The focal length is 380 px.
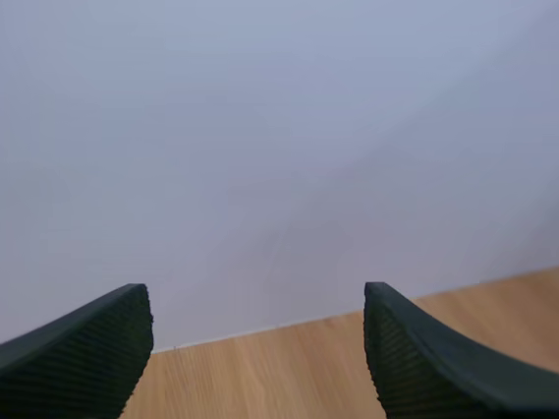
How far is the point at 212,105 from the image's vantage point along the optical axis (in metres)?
0.352

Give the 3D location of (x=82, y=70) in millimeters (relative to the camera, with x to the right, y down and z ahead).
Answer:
(-158, -111, 309)

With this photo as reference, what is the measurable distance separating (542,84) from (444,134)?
137mm

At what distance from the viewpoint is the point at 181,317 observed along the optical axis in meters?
0.475

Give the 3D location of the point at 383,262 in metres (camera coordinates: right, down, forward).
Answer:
(0.143, 0.072, 0.520)

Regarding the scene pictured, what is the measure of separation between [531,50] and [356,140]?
225mm

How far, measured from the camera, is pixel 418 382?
7.6 cm

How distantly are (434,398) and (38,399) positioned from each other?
7.4 cm

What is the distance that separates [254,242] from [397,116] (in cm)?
21.3

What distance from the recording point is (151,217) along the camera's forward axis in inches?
15.56

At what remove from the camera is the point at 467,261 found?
1.860 feet

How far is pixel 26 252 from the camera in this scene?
0.379m

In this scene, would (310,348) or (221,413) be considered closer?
(221,413)

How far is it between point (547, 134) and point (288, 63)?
370 mm

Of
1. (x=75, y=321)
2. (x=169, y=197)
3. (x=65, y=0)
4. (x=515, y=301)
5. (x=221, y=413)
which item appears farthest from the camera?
(x=515, y=301)

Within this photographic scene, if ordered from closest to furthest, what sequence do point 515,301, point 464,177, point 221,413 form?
1. point 221,413
2. point 464,177
3. point 515,301

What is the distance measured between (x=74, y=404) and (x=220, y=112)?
30.4cm

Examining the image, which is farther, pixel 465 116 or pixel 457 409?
pixel 465 116

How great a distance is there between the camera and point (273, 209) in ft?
1.406

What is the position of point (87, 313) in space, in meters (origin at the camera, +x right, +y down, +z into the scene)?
(-0.045, 0.024, 0.092)

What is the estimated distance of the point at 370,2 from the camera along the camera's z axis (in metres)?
0.339

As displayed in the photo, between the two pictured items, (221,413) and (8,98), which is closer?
(8,98)

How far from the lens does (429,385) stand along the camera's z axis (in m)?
0.071
